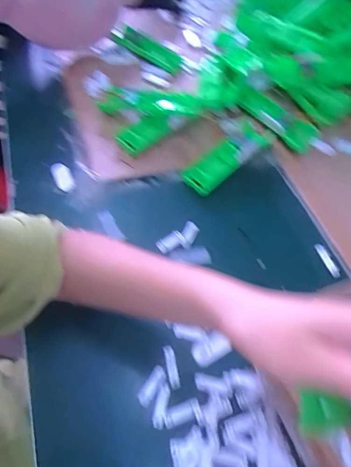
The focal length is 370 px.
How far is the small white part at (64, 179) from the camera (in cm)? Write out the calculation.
Edges: (56, 163), (68, 192)
Actual span ≈ 4.6 cm
Apparent span = √((68 − 56)² + (192 − 163)²) = 31 px
Depth = focal length × actual span ÷ apparent span = 370 × 4.6 ÷ 31 = 54.9 cm
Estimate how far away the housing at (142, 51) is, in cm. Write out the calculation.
Edges: (113, 29), (181, 70)
Actual span ≈ 15.2 cm
Apparent span = √((181 − 113)² + (70 − 29)²) = 79 px
Depth = focal length × actual span ÷ apparent span = 370 × 15.2 ÷ 79 = 71.2 cm
